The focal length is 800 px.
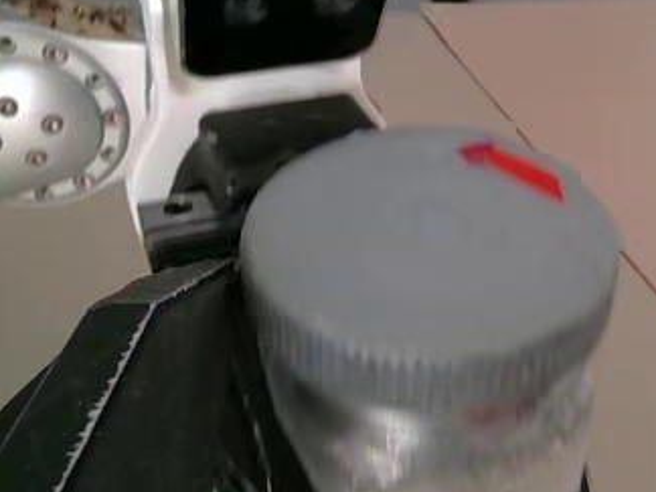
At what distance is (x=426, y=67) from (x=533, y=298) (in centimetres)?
56.9

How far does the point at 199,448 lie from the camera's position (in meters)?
0.084

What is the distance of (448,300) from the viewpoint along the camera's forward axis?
0.092 meters

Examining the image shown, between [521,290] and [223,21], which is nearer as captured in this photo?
[521,290]

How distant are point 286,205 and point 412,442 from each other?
35 millimetres

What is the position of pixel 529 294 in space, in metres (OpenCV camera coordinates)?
(0.024, 0.006, 0.092)

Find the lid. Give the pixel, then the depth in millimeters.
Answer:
[428,256], 98 millimeters

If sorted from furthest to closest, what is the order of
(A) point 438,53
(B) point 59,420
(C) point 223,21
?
(A) point 438,53, (C) point 223,21, (B) point 59,420

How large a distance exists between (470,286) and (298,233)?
0.077 feet

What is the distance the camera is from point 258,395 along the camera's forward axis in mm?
114

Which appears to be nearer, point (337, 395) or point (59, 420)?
point (59, 420)

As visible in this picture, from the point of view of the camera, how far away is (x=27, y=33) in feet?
0.719

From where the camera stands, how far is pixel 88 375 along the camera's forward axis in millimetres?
71

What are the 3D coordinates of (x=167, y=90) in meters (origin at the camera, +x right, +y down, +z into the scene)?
(-0.032, -0.031, 0.165)

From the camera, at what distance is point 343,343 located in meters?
0.089

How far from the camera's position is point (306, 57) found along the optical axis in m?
0.160

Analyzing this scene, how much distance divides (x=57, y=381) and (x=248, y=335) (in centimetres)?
3.6

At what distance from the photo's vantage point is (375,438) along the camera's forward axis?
95 millimetres
